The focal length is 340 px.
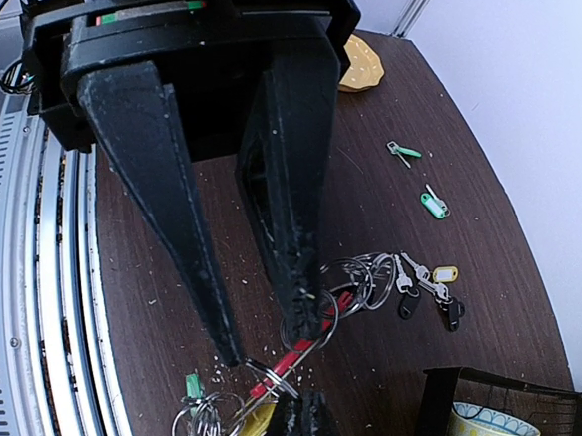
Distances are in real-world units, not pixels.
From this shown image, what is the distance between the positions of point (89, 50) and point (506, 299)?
597 mm

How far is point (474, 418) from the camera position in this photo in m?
0.335

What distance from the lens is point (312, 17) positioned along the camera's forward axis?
3.52 inches

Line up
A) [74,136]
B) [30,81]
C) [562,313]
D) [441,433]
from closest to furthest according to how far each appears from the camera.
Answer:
[74,136], [441,433], [30,81], [562,313]

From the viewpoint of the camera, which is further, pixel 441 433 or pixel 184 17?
pixel 441 433

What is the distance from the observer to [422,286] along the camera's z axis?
427 mm

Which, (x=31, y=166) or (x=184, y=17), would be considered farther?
(x=31, y=166)

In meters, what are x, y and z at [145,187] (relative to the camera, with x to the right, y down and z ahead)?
(-0.033, -0.007, 0.071)

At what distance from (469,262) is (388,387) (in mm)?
242

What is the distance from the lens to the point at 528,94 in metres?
0.508

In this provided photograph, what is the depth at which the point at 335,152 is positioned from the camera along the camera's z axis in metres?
0.487

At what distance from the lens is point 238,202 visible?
40.4 centimetres

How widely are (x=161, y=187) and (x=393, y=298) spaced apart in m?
0.388

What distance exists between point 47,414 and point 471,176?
723mm

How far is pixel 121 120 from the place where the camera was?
6.8cm

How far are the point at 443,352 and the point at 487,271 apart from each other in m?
0.171

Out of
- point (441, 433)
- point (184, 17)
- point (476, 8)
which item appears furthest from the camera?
point (476, 8)

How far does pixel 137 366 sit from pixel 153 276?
0.315 ft

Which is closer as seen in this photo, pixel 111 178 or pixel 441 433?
pixel 441 433

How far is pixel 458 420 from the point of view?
0.282 metres

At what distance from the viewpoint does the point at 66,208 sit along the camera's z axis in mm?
334

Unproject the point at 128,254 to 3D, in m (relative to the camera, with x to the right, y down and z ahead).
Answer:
(-0.176, 0.039, 0.336)

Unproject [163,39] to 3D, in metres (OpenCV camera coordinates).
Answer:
(-0.031, -0.044, 0.071)
